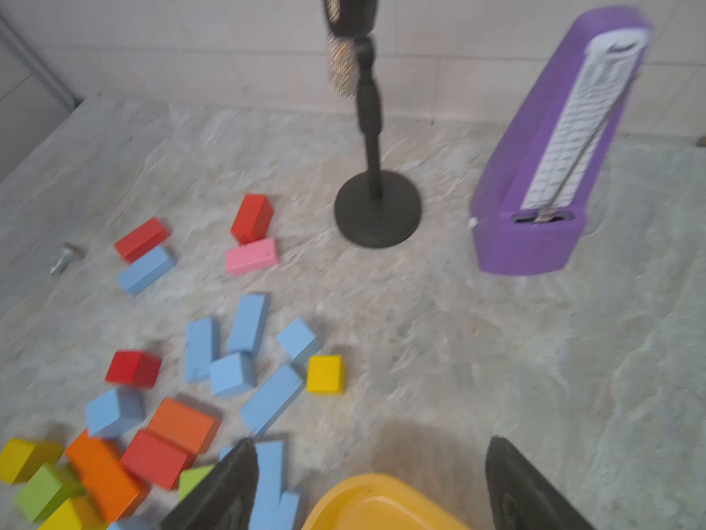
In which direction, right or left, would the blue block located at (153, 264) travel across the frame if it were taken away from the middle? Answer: Left
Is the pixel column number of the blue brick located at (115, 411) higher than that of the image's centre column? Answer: No
